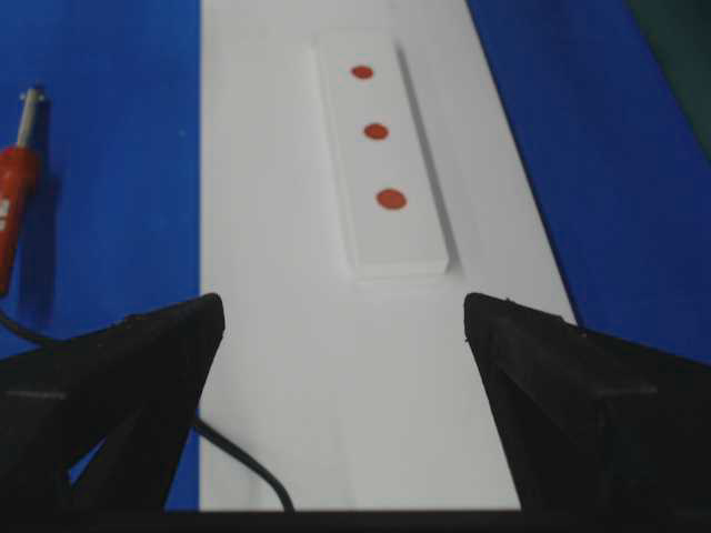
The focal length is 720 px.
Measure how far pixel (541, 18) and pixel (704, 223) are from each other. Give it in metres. 0.229 m.
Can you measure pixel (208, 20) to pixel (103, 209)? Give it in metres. 0.203 m.
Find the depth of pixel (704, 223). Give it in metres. 0.478 m.
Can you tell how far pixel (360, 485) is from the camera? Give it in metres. 0.373 m.
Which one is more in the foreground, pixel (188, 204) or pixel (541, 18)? Pixel (188, 204).
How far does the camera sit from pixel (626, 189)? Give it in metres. 0.496 m.
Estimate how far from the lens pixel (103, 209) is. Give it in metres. 0.466 m.
